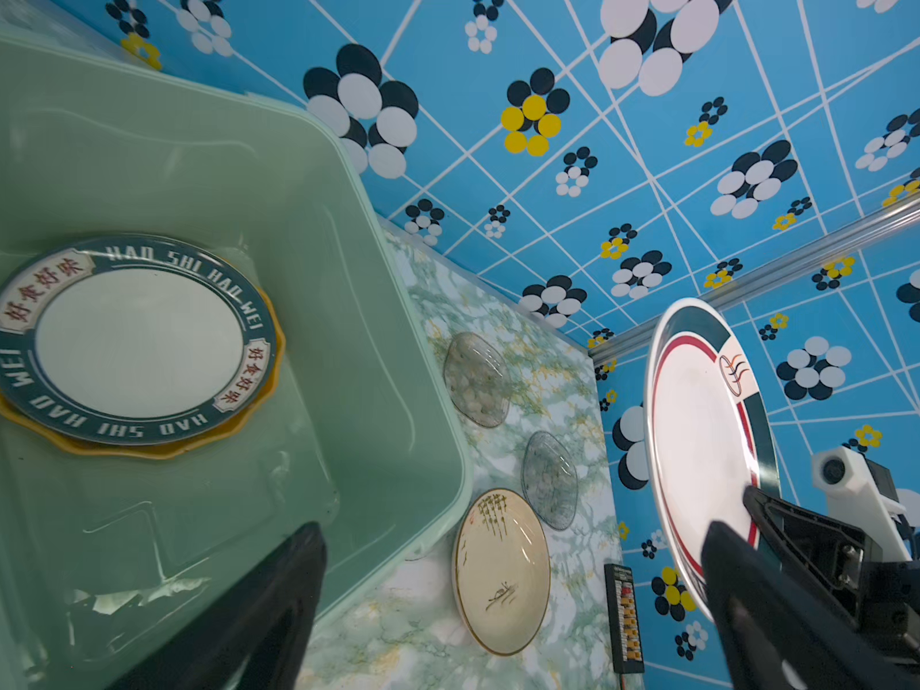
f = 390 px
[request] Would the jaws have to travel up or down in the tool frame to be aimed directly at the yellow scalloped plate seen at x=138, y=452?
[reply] The gripper should go down.
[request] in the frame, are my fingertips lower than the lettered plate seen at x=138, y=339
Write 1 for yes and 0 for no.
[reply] 1.
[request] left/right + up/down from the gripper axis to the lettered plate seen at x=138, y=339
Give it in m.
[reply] Shift 0.323 meters left and 0.076 meters down.
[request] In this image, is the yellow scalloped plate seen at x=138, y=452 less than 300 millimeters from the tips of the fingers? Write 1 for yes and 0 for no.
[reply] 0
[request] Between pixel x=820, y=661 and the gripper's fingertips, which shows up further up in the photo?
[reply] The gripper's fingertips are further up in the photo.
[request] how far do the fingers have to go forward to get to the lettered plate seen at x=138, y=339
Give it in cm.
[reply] The lettered plate seen at x=138, y=339: 23.5 centimeters.
